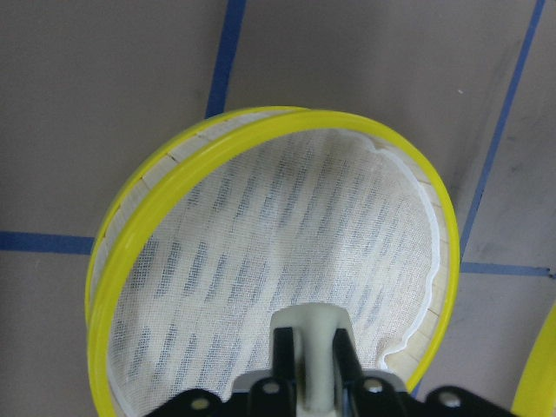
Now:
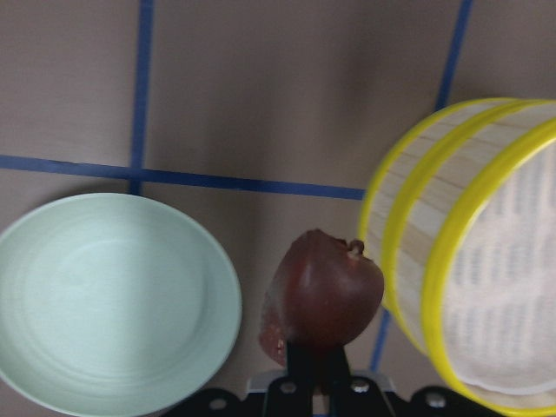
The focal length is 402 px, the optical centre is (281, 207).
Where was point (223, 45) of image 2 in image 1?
out of view
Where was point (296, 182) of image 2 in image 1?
out of view
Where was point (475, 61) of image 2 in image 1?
[262, 51]
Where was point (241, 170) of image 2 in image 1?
out of view
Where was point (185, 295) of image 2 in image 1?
out of view
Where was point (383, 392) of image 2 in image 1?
on the gripper
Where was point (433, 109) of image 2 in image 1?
[200, 115]
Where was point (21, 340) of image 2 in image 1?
out of view
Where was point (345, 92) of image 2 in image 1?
[33, 69]
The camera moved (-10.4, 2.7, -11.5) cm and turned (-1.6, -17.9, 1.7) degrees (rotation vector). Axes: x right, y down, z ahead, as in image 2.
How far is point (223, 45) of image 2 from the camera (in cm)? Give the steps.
In image 1: out of view, so can't triangulate
Estimated depth ≈ 29.8 cm
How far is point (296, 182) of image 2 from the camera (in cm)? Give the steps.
In image 1: out of view, so can't triangulate
Estimated depth ≈ 33.7 cm
